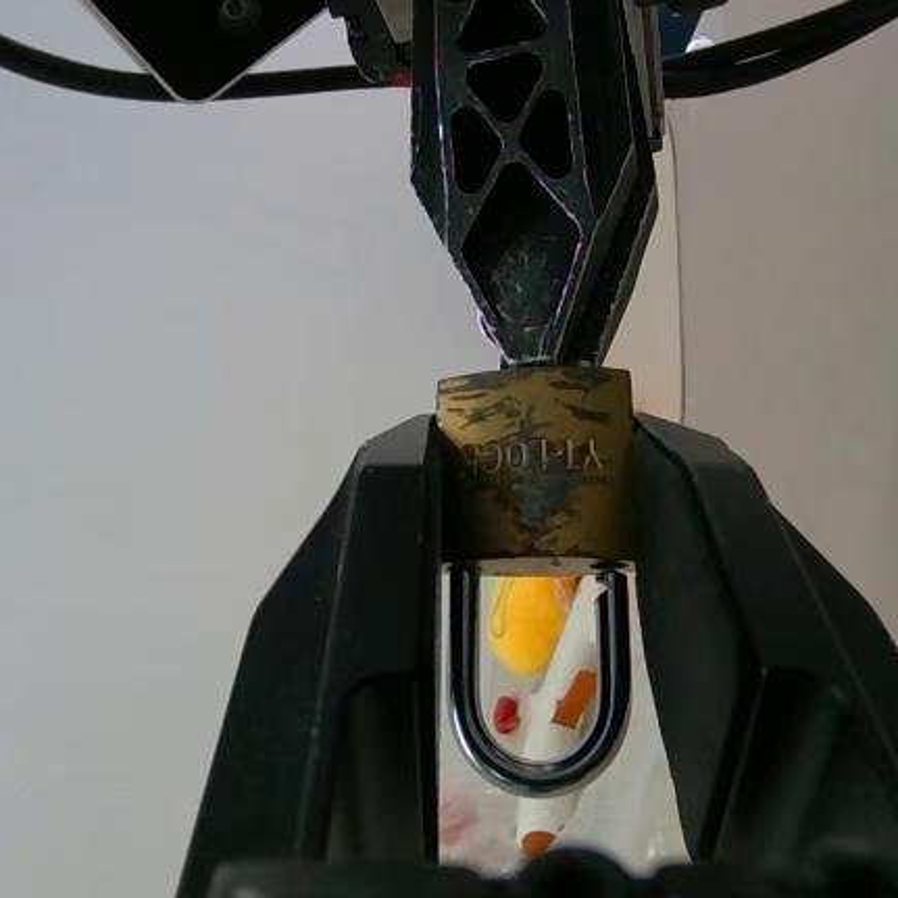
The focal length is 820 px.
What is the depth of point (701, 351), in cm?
45.5
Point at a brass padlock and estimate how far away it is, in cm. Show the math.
Position in the image: (532, 465)
Edges: (534, 367), (534, 555)
Size in pixels = 555 − 367 = 188 px
Real size ≈ 2.1 cm
Depth = focal length × real size ÷ size in pixels = 820 × 2.1 ÷ 188 = 9.2 cm
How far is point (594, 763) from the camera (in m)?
0.091
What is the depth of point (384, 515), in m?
0.074
